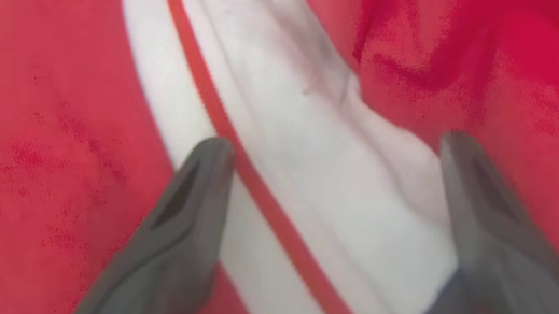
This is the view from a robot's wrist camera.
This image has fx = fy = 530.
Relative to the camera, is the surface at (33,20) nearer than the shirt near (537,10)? No.
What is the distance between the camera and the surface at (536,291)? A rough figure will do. Close to 0.07 metres.
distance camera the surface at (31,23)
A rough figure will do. The camera is 0.12 metres from the surface at (31,23).
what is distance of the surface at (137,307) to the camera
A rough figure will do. It's about 0.07 metres away.
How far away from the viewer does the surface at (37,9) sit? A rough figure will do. That's 0.12 metres.
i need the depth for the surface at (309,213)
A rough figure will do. I'd say 0.11 metres.
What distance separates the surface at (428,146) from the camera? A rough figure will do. The surface at (428,146) sits about 0.12 metres away.
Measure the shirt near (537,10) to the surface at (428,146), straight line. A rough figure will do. It's about 0.04 metres.
